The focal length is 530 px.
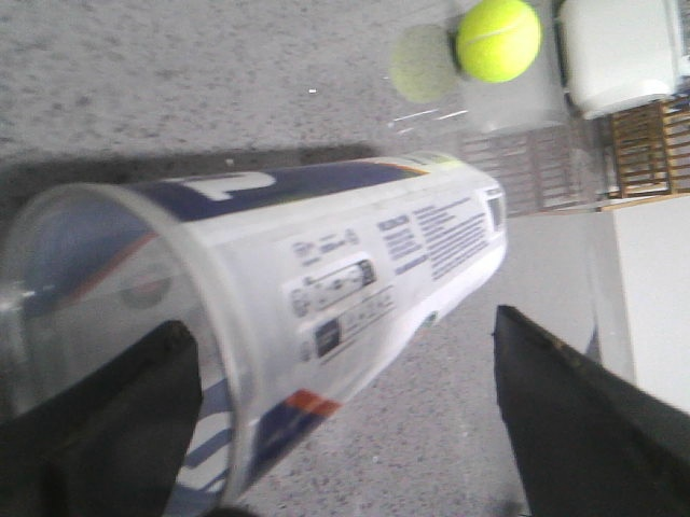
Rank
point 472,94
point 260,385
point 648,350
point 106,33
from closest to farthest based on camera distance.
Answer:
point 260,385 < point 106,33 < point 472,94 < point 648,350

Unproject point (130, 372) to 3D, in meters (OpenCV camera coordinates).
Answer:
(-0.035, 0.022, 0.086)

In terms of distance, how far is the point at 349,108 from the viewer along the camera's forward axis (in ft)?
0.92

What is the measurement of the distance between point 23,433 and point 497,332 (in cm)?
8.7

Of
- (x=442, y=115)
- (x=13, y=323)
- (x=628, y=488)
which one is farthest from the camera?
(x=442, y=115)

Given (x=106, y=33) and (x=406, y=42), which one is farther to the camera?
(x=406, y=42)

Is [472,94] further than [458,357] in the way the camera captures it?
Yes

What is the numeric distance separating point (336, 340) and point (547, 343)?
4.6 centimetres

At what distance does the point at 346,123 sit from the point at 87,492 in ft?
0.75

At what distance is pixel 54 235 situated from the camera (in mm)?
133

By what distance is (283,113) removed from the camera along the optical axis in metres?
0.23

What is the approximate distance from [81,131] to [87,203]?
31 mm

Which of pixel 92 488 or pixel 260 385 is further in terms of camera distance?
pixel 260 385

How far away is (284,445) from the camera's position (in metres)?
0.11

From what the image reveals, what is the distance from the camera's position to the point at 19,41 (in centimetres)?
14.1

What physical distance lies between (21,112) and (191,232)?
0.08m

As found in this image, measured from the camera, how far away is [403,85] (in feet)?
1.12

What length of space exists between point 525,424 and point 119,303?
109 millimetres

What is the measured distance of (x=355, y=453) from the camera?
9.84 inches

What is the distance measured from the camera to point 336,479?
0.24 m

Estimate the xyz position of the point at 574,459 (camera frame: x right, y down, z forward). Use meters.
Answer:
(0.035, 0.035, 0.082)

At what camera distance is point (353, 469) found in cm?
24.7

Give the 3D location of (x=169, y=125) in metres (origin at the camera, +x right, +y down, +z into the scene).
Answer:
(-0.059, -0.037, 0.179)
